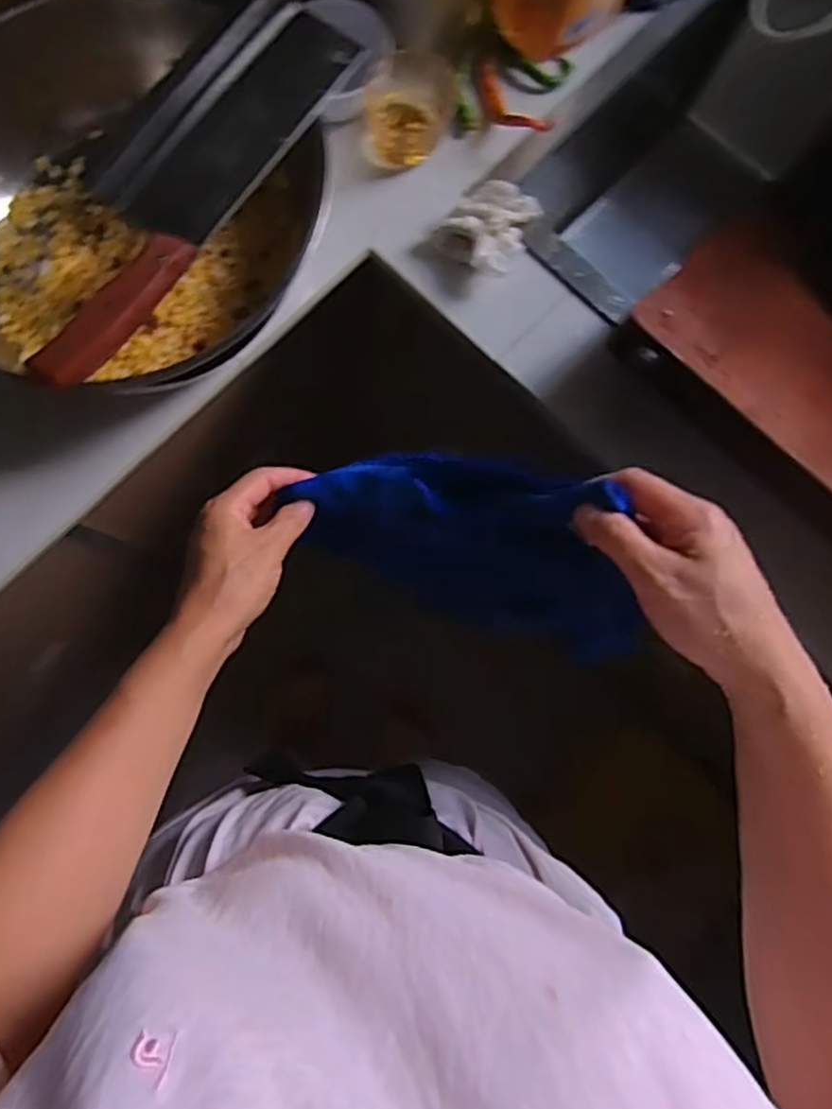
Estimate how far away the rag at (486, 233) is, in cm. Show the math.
Endpoints: (516, 184), (453, 261)
Physical size ≈ 7.7 cm
Size in pixels = √((516 − 453)² + (261 − 184)²) = 99 px
Focal length ≈ 720 px
Distance = focal length × physical size / size in pixels = 720 × 7.7 / 99 = 56.0 cm
